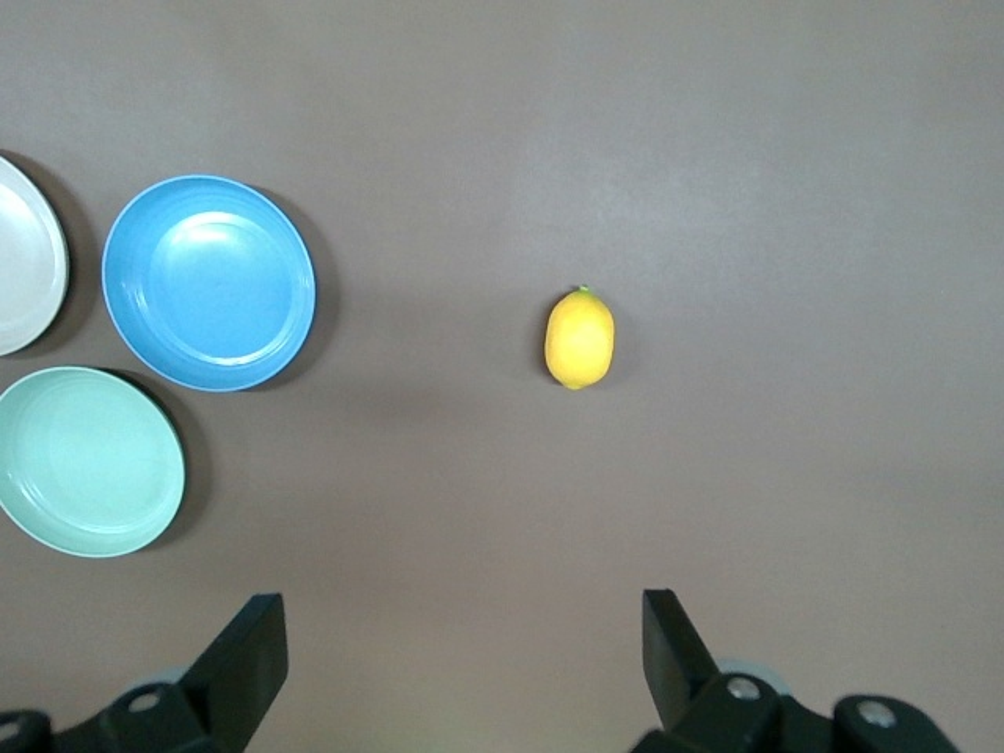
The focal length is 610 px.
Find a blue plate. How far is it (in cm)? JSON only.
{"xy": [207, 273], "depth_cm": 56.8}
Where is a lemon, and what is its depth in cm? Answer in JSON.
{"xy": [581, 325], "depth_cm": 51.5}
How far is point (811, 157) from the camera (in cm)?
54.5
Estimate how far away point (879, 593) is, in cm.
62.6
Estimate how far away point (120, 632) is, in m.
0.657
